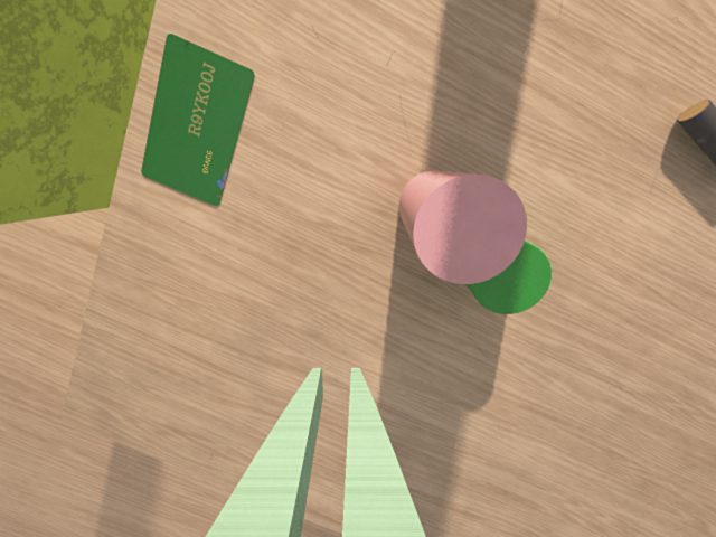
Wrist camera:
- What's the approach distance from the fingertips to the cylinder at (463, 224), in inches?
- 0.9 in
- From the wrist camera view, is the card at (196, 120) on the gripper's left side? True or false?
- true
- What's the distance to the card at (196, 120) from the camera position, in inches?
- 7.8 in
